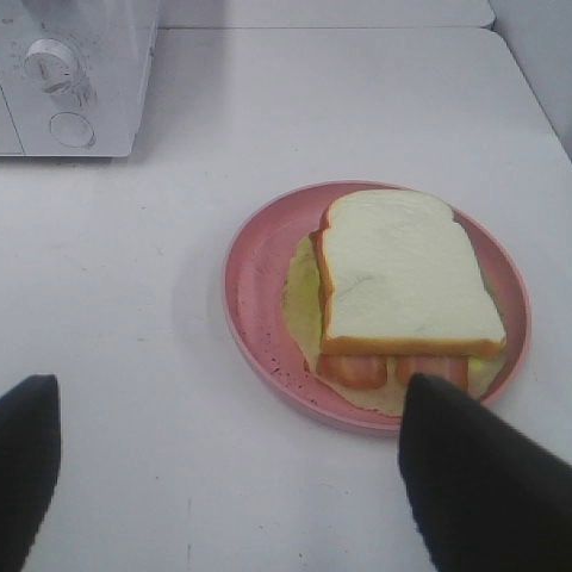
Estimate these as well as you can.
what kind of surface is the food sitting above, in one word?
table
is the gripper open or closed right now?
open
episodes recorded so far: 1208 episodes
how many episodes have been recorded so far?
1208 episodes
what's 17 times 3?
51
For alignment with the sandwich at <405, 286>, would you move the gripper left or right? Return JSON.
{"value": "right"}
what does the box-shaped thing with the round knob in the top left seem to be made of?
grey metal or plastic
